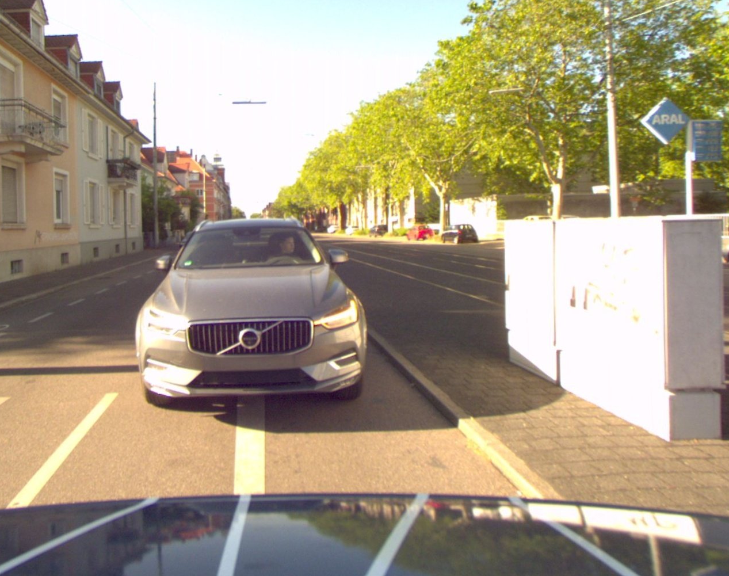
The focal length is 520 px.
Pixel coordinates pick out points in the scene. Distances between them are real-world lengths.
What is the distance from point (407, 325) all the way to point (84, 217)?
1769 cm

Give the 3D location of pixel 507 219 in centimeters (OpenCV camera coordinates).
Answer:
(1064, -567, 4530)

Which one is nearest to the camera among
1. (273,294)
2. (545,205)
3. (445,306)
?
(273,294)

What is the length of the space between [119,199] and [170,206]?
9707 millimetres

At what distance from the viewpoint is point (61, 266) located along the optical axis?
58.2ft

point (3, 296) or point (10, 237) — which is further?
point (10, 237)

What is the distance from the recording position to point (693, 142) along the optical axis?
27.1 m

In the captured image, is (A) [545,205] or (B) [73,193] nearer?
(B) [73,193]

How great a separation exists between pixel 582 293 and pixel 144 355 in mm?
3383

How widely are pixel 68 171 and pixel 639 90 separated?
32306 millimetres

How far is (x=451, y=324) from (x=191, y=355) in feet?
17.7

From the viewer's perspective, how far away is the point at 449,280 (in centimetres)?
1462

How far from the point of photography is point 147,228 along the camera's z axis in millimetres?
36010

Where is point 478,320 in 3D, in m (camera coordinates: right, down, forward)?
(1.60, 0.46, 8.79)

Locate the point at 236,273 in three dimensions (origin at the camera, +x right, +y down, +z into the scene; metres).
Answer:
(-1.63, -0.17, 6.28)

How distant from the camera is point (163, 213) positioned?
36.9 meters

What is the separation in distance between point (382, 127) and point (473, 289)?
34.9 m

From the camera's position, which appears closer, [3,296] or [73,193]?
[3,296]

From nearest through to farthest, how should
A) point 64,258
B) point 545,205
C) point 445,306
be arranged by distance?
point 445,306 → point 64,258 → point 545,205

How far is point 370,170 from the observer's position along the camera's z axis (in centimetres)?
7159

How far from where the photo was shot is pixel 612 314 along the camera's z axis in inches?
164

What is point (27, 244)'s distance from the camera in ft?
48.7

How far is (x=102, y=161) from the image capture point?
22988 millimetres
